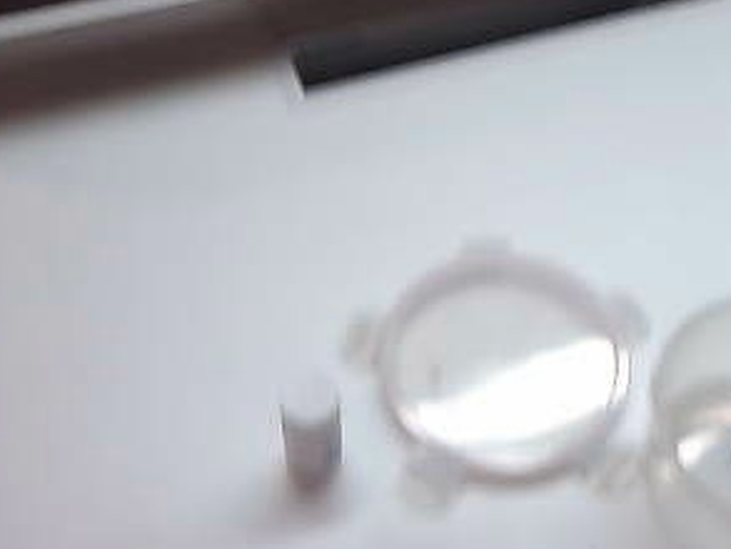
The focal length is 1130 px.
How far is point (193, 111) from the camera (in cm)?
85.3
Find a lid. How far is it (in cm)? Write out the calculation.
Location: (500, 360)
Edges: (393, 312), (612, 425)
Span in pixels = sqrt((612 - 393)^2 + (425 - 312)^2) = 246 px
Actual span: about 15.7 cm
Depth = focal length * actual span / span in pixels = 1130 * 15.7 / 246 = 72.1 cm
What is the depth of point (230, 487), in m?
0.649
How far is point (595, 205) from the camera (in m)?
0.806
